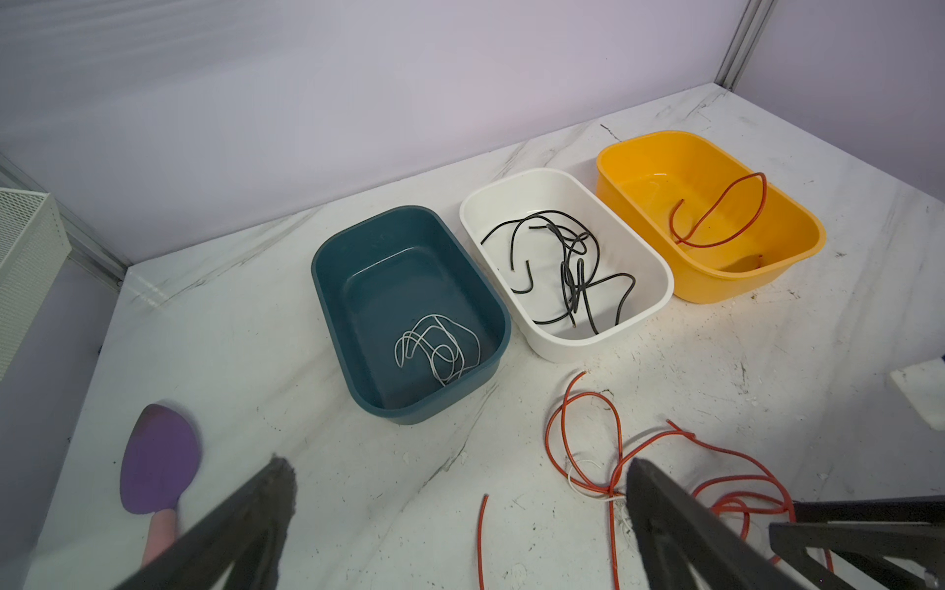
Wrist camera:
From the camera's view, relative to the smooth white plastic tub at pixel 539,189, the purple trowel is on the left.
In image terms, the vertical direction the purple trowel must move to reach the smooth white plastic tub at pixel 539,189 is up.
